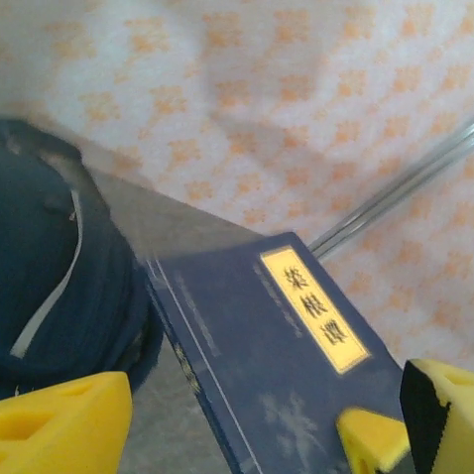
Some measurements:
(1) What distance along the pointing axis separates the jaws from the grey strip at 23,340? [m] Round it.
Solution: 0.16 m.
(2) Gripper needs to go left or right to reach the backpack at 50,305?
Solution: Left.
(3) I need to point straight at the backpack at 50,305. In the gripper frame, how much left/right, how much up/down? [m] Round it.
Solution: Left: 0.18 m / down: 0.12 m.
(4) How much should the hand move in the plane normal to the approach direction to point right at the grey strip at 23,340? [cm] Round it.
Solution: Left: 18 cm / down: 13 cm.
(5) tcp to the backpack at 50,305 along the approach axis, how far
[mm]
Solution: 198 mm.
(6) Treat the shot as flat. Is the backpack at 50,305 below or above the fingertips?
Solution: Above.
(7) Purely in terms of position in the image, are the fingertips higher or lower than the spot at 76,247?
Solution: Lower.
